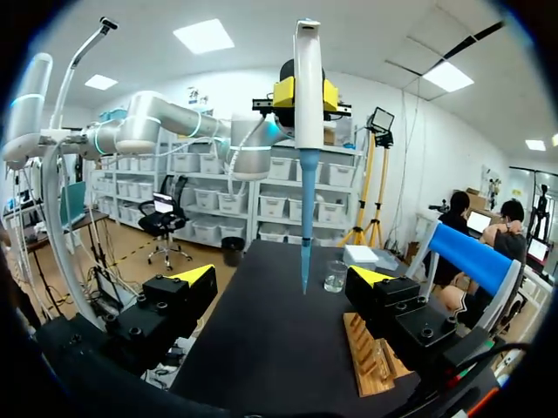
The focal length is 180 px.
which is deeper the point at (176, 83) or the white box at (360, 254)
The point at (176, 83) is further away.
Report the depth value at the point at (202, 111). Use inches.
About 92.5in from the camera.
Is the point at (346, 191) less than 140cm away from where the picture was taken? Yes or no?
No
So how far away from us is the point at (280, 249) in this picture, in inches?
The point at (280, 249) sits about 30.5in away.
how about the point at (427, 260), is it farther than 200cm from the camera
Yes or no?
No
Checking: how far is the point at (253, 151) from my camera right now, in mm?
Somewhere near 408mm.
